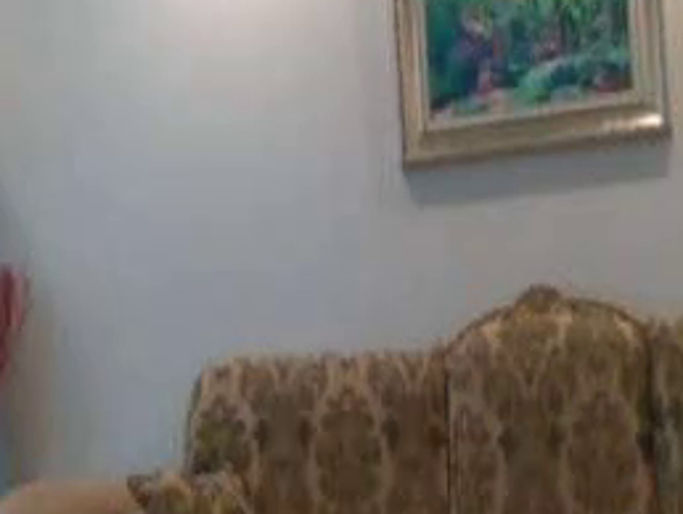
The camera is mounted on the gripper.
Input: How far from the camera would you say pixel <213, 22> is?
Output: It's about 2.822 metres away.
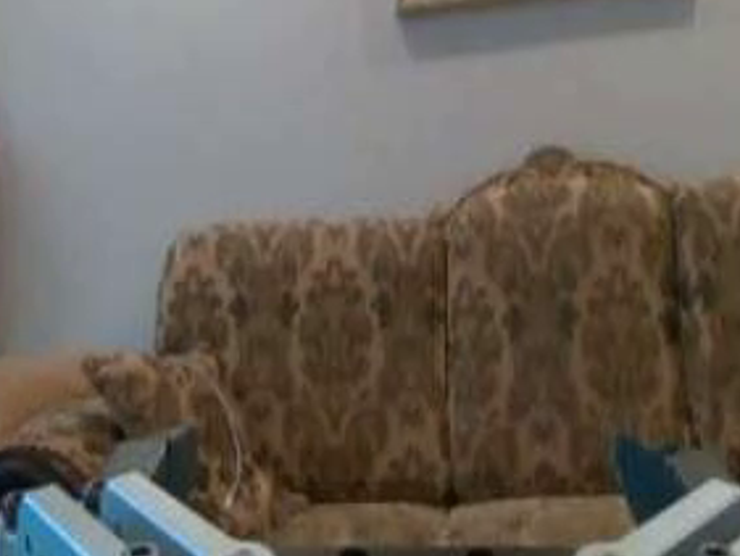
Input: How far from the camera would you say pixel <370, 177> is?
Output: It's about 2.379 metres away.
